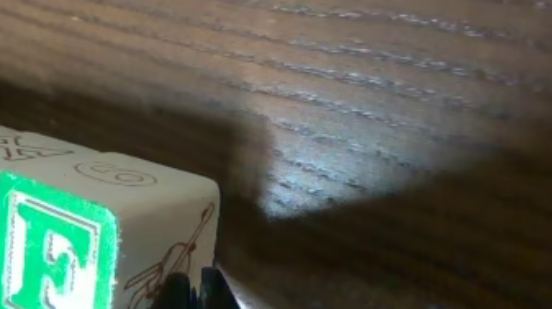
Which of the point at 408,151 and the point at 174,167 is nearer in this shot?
the point at 408,151

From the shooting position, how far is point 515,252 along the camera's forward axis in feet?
0.276

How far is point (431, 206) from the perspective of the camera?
8.8cm

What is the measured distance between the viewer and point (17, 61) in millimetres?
128

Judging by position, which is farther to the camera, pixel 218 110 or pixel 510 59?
pixel 218 110

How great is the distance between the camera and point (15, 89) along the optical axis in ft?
0.423

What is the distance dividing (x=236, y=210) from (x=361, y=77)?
0.113 ft

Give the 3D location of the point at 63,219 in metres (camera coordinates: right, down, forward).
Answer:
(-0.035, 0.011, 0.084)

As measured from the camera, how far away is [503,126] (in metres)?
0.083

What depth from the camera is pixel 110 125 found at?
0.116 m

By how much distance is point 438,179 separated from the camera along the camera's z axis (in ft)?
0.287

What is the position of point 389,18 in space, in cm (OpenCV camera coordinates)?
(1.8, -2.2, 8.8)

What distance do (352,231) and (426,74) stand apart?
0.093ft

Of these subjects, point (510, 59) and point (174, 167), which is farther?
point (174, 167)

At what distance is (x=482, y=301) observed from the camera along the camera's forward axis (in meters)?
0.087

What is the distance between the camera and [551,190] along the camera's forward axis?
3.20 inches

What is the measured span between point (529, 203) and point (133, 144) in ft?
0.242

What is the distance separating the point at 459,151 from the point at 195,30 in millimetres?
52

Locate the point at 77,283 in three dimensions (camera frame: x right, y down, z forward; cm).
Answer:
(-3.2, 2.1, 8.3)

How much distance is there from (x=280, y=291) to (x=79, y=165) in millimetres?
45

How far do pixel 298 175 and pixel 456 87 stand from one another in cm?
3.0
